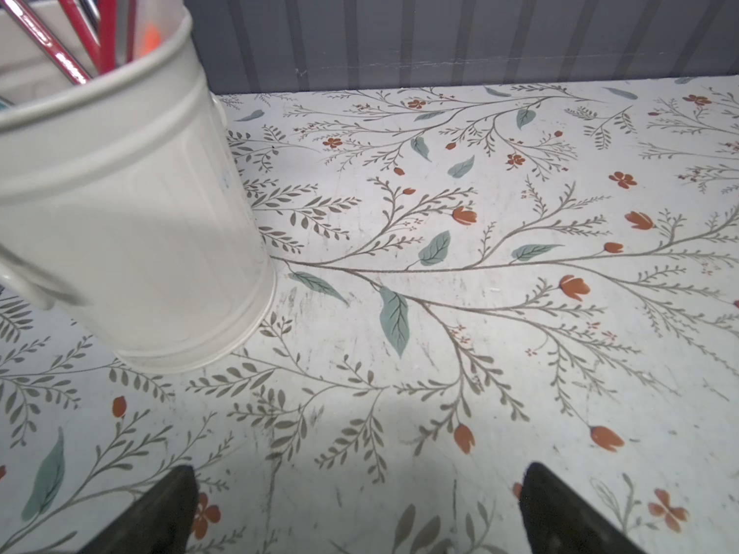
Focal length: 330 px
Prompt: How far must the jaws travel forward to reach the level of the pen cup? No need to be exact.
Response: 0.03 metres

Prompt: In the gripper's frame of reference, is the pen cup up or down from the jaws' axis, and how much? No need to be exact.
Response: up by 0.07 metres

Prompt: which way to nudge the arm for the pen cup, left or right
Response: left

